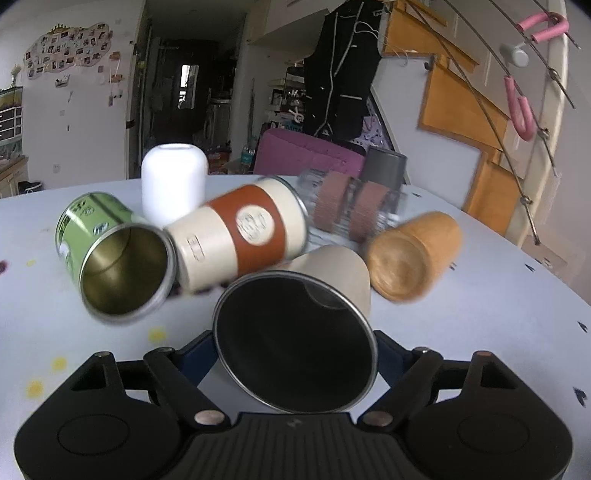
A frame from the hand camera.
range to pixel (295, 366) (cm)	14.7
grey cup position in the image	(383, 170)
sensor-to-pixel (146, 146) distance (cm)	351.7
closer one (pixel (510, 176), the white cup at (172, 189))	white cup at (172, 189)
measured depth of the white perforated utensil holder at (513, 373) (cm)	Not visible.
the cream steel cup at (294, 334) depth from viewpoint (cm)	15.8
green tin (x, y)	(111, 254)
